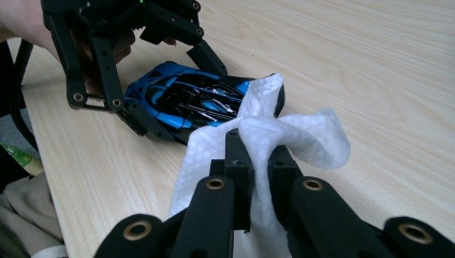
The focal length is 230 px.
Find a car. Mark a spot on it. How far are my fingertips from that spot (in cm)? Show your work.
Where the fingertips would meet: at (245, 142), depth: about 11.2 cm
Car: at (188, 98), depth: about 18.7 cm
Forward = object depth - fingertip depth = 18.7 - 11.2 = 7.5 cm
Right of the fingertips: about -4.0 cm
Down from the fingertips: about -3.1 cm
Straight-line distance = sqrt(forward^2 + right^2 + down^2) = sqrt(7.5^2 + (-4.0)^2 + (-3.1)^2) = 9.0 cm
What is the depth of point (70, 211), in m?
0.170
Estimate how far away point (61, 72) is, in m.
0.294
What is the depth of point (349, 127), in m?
0.174
